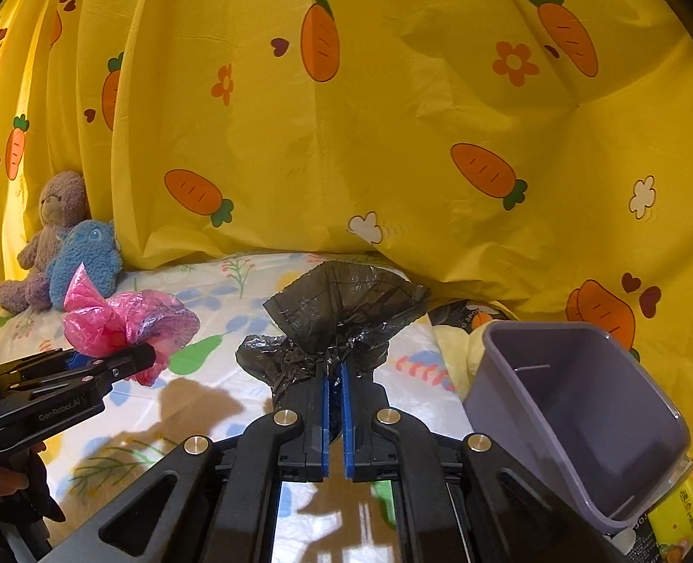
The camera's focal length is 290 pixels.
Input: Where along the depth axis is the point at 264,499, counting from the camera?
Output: around 48 mm
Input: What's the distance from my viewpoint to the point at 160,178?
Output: around 471 mm
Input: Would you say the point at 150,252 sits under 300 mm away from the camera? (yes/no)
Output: no
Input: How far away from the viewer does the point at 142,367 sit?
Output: around 155 mm
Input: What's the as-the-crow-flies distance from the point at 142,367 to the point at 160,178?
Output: around 474 mm
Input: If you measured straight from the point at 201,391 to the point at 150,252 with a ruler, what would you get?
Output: around 352 mm
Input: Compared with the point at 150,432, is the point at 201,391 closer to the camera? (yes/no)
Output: no
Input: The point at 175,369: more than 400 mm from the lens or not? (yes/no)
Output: no
